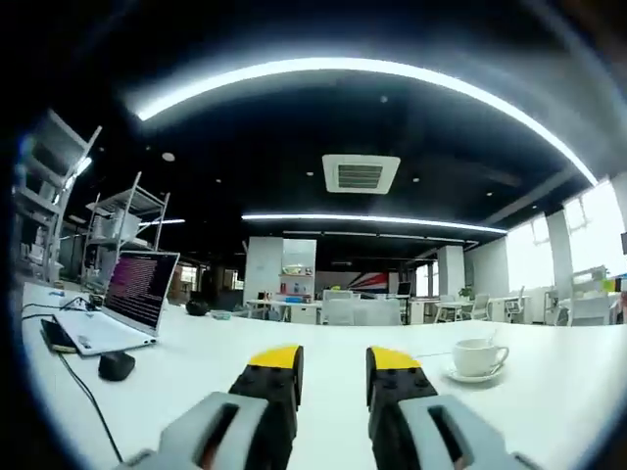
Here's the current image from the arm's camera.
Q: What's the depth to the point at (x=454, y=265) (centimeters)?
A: Looks like 535.0 cm.
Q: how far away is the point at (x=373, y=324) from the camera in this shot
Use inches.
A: About 46.7 in.
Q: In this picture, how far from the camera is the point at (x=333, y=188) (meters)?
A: Depth: 2.970 m.
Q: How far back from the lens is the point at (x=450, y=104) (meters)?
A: The point at (x=450, y=104) sits about 1.406 m away.
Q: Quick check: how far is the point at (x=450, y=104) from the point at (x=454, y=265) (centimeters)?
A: Somewhere around 502.5 cm.
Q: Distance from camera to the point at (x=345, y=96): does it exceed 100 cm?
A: Yes
